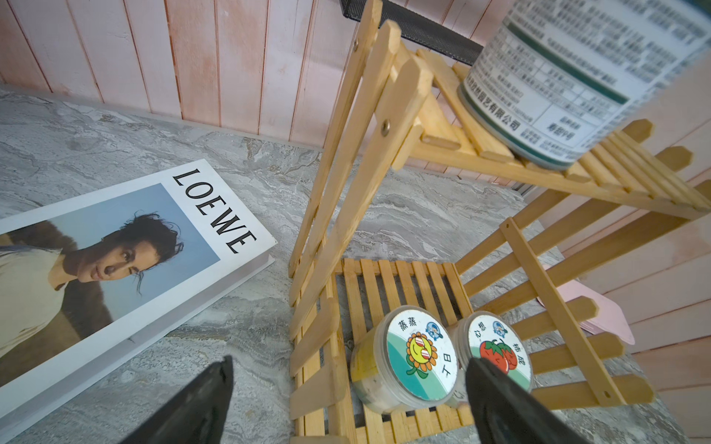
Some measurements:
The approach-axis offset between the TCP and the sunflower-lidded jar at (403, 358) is 85mm.
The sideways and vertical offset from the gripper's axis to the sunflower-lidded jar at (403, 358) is 48mm to the right and 108mm down.
